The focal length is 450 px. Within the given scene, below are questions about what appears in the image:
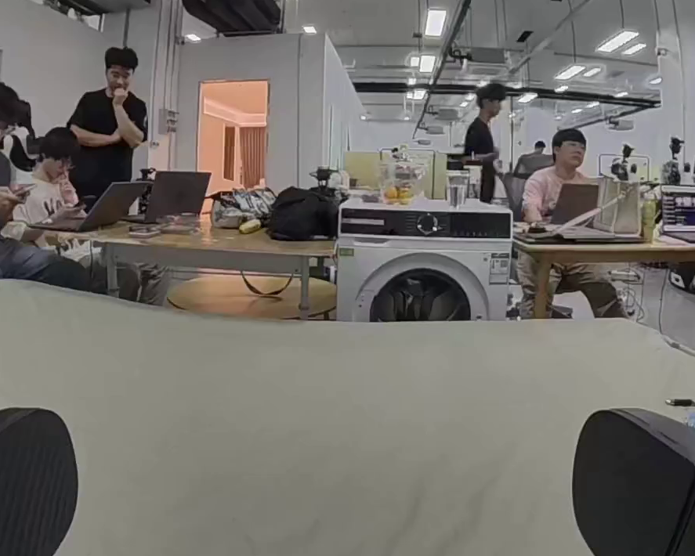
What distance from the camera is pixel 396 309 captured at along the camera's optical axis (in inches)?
60.52

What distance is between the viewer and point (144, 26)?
5.25 m

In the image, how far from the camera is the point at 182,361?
0.85 meters

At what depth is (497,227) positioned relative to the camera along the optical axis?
1.43 meters

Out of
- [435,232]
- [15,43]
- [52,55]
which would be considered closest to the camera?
[435,232]

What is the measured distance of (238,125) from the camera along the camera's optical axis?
628.7 centimetres

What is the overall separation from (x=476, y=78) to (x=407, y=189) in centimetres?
758.0

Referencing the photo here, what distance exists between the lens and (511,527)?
435 millimetres

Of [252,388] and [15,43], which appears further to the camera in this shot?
[15,43]

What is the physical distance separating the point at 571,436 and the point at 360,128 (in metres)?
7.98

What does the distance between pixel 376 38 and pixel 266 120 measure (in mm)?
3378

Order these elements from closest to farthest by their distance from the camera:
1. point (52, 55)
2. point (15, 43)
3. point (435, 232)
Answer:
point (435, 232) → point (15, 43) → point (52, 55)

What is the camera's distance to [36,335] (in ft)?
2.76

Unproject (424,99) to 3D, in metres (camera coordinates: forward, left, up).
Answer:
(7.800, -1.480, 3.312)

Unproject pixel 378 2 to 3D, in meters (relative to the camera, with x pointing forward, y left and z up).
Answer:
(7.481, -0.657, 5.288)

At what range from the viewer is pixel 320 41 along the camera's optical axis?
593.9cm

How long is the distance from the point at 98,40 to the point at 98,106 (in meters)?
4.28

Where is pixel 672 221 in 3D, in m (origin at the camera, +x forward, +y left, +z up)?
(1.573, -1.388, 0.178)

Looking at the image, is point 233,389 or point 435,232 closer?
point 233,389

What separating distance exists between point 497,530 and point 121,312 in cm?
104.0

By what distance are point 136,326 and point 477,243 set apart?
1.06 meters

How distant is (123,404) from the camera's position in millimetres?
646

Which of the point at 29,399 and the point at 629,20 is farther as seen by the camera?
the point at 629,20
